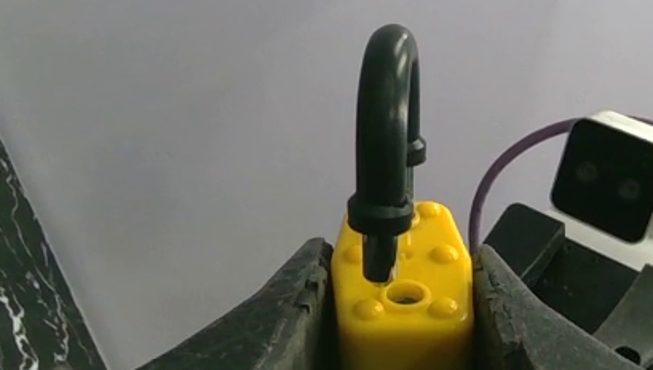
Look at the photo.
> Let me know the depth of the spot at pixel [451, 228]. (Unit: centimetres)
Roughly 13.1 centimetres.
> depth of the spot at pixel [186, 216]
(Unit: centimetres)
Approximately 82.7 centimetres.
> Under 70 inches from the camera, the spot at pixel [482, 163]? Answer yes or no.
yes
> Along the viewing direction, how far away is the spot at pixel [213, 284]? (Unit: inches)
Looks like 32.3 inches.
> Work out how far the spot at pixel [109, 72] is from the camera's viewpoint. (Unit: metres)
It's 0.849 metres away.
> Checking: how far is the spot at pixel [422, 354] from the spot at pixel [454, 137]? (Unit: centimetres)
Looks like 66.5 centimetres.
